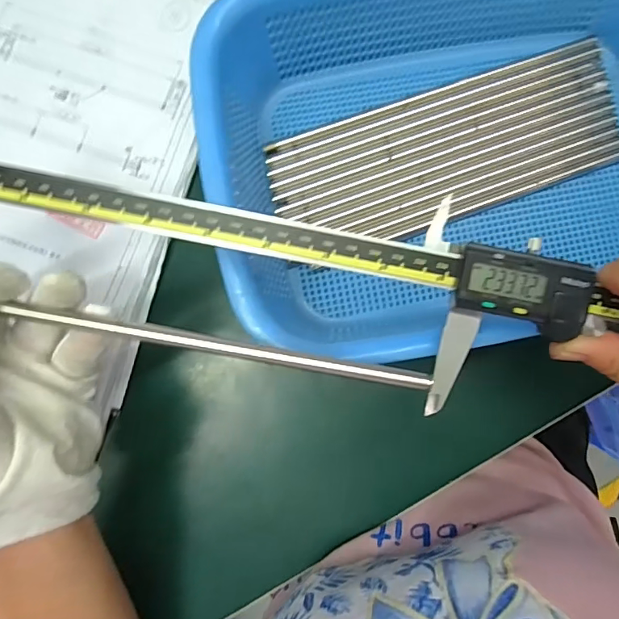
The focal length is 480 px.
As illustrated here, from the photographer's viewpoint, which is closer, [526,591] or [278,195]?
[526,591]

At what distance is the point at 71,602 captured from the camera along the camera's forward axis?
0.804ft

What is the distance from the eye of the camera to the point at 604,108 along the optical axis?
0.279 m

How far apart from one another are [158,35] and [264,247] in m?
0.197

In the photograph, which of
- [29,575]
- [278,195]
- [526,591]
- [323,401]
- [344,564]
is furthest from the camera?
[323,401]

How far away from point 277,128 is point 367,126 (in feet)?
0.195

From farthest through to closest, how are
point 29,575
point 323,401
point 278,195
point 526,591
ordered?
1. point 323,401
2. point 278,195
3. point 29,575
4. point 526,591

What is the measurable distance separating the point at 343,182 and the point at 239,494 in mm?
215

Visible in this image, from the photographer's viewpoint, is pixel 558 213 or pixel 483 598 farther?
pixel 558 213

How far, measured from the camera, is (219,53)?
252mm

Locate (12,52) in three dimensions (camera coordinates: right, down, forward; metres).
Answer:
(-0.180, -0.163, 0.329)

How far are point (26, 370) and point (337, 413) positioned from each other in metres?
0.180

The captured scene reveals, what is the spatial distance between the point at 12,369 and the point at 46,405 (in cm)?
2.2

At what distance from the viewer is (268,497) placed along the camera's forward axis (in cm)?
33.1

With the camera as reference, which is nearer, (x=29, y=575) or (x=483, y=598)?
(x=483, y=598)

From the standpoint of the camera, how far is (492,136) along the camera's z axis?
0.295m

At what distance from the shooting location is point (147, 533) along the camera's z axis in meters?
0.315

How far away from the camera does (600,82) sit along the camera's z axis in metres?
0.281

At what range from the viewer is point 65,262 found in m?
0.320

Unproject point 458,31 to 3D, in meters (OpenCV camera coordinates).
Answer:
(0.102, -0.187, 0.298)

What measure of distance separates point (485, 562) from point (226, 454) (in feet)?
0.599

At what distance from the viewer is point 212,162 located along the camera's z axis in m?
0.248

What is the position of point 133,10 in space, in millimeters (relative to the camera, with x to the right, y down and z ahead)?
(-107, -192, 320)
